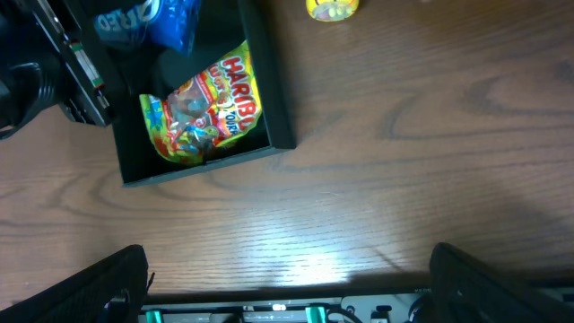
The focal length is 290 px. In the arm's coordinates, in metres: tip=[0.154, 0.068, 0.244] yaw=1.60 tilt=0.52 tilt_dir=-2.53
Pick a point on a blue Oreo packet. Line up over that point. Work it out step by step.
Blue Oreo packet: pixel (160, 21)
Spot straight below the gripper: (351, 190)
Offset right in the image ≈ -0.157 m
Offset up in the image ≈ 0.157 m
Image right, in the arm's axes = (cos(yaw), sin(yaw)) = (cos(1.60), sin(1.60)) = (-0.029, 1.000)
Image up, in the arm's axes = (-sin(yaw), cos(yaw)) = (-1.000, -0.029)
Move = offset right * image right + offset up * image up = -0.157 * (-0.029, 1.000) + 0.157 * (-1.000, -0.029) = (-0.152, -0.162) m
Goal = tip + move = (0.154, 0.068) + (-0.152, -0.162) = (0.002, -0.094) m
Distance to move = sqrt((-0.152)^2 + (-0.162)^2) = 0.222 m
Lined up before the move (within 0.02 m)? 0.222 >= 0.02, so no
